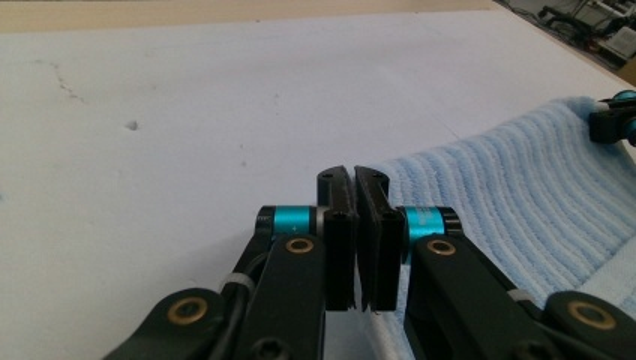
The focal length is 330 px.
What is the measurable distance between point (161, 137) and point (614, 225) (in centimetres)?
27.0

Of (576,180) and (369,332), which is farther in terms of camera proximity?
(576,180)

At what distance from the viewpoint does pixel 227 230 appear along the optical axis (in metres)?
0.140

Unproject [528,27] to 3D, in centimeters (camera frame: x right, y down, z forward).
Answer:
(29.4, -21.3, 45.0)

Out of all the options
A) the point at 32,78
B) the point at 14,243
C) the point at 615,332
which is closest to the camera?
the point at 615,332

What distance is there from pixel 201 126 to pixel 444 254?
14.6 centimetres

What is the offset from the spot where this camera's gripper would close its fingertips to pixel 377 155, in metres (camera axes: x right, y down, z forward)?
(0.026, -0.022, 0.083)

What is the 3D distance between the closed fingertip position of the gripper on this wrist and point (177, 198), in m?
0.078

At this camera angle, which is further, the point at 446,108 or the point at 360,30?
the point at 360,30

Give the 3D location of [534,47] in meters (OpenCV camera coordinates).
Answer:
(0.271, -0.166, 0.404)

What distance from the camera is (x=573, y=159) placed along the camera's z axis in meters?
0.227

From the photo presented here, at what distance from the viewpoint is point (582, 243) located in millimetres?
185

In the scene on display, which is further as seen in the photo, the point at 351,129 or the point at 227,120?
the point at 351,129

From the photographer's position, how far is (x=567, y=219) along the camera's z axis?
0.195 m

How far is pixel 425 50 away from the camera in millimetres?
313

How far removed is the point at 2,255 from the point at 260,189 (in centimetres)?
9.6

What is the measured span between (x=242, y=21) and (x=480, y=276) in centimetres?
26.1

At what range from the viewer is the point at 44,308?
0.348 feet

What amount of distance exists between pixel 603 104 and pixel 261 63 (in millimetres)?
249

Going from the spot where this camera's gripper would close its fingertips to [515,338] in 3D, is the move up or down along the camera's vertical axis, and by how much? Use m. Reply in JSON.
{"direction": "down", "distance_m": 0.016}

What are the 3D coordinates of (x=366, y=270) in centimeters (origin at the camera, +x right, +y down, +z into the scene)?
(1.3, 2.4, 8.6)

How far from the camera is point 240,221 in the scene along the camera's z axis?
0.475ft

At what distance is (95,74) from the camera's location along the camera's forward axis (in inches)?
7.09

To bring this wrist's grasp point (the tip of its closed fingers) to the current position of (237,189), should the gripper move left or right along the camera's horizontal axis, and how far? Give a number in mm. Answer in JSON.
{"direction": "left", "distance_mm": 48}

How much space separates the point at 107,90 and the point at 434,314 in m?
0.191

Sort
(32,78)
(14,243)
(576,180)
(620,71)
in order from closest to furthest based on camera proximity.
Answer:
1. (14,243)
2. (32,78)
3. (576,180)
4. (620,71)

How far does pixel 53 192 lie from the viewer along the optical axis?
13.1cm
